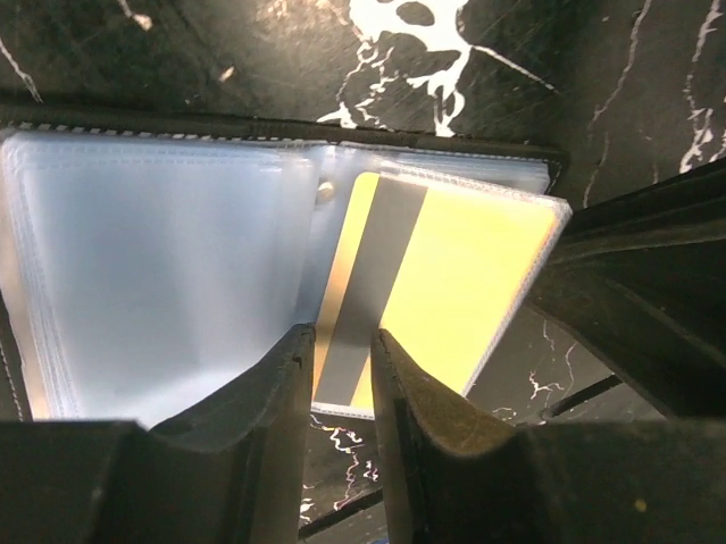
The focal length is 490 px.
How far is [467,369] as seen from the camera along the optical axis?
0.551 ft

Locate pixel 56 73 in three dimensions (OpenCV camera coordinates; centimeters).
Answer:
(-5.7, -3.7, 8.8)

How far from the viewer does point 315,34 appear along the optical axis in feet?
0.34

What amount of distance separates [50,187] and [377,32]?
76 mm

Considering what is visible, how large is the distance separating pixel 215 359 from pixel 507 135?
0.11 meters

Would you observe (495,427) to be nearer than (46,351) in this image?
Yes

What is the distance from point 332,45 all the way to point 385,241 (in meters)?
0.05

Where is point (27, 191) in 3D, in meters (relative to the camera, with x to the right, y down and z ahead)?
(-0.068, -0.016, 0.097)

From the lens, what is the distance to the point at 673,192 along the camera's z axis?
12.4 centimetres

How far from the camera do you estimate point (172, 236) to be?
0.12 metres

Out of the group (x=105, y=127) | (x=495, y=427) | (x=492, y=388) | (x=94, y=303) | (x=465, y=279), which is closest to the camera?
(x=495, y=427)

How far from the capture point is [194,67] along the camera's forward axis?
97 millimetres

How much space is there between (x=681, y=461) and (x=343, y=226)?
0.10m

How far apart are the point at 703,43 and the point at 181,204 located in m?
0.15

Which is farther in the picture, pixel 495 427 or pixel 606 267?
pixel 606 267

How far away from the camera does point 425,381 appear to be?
0.325 feet

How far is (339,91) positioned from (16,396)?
0.391ft

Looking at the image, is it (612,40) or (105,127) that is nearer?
(105,127)

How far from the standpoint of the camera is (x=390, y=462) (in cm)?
9.4

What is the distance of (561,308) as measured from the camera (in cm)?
15.1

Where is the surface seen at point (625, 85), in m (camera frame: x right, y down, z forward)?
(0.076, -0.054, 0.145)

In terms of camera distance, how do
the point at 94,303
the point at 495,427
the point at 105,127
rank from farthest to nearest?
the point at 94,303, the point at 105,127, the point at 495,427

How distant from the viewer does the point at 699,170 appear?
0.418 ft
